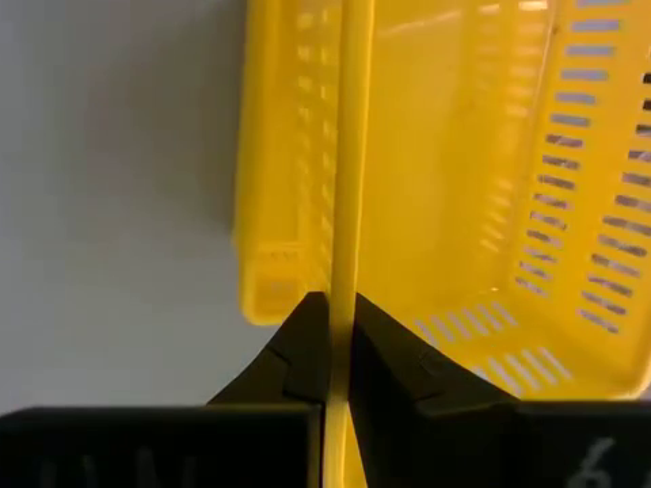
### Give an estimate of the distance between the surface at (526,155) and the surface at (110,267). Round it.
about 22 centimeters

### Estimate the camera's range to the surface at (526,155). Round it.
about 23 centimeters

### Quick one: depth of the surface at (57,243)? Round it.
about 20 centimeters

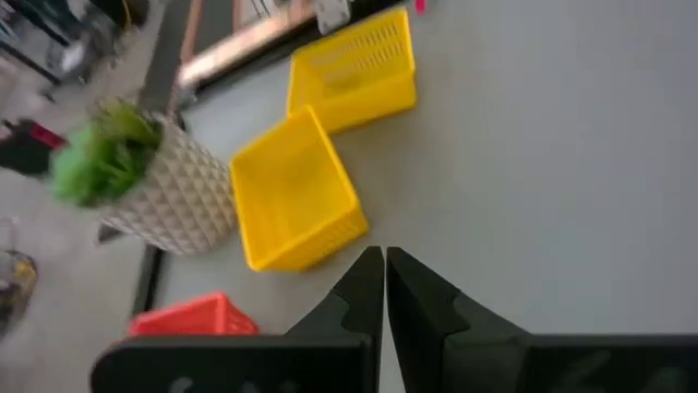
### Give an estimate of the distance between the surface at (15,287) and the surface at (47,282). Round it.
about 32 centimeters

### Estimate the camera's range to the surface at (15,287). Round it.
about 221 centimeters

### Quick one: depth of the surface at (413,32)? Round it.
about 46 centimeters

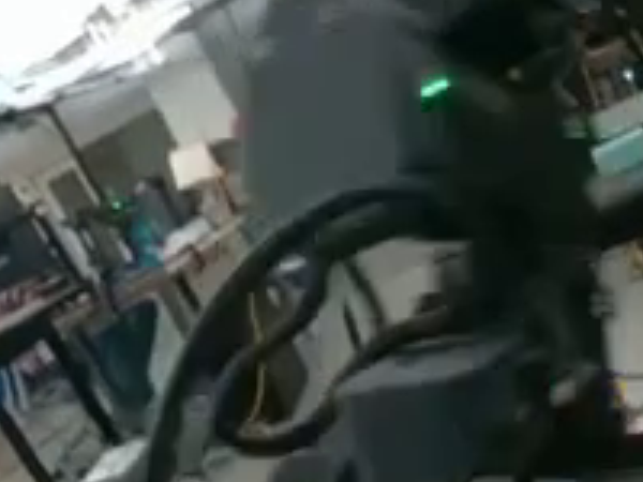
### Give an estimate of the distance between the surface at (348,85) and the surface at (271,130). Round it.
about 3 centimeters

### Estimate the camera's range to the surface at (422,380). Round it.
about 28 centimeters

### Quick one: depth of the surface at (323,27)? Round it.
about 30 centimeters

